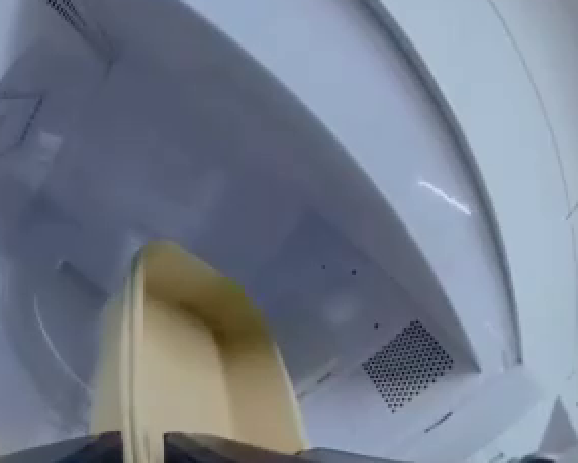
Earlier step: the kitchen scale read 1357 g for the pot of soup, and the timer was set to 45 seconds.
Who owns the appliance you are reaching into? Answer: Can't tell from the photo.
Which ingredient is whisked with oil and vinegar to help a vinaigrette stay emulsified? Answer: Mustard.
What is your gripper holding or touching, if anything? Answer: A pale yellow plastic container.
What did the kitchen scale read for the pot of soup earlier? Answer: The kitchen scale read 1357 g for the pot of soup.
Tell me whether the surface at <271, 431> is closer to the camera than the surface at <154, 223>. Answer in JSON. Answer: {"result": true}
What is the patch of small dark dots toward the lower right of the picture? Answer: It is a group of perforated vent holes in the white inner wall.
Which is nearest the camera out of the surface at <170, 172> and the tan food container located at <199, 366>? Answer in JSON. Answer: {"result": "tan food container located at <199, 366>"}
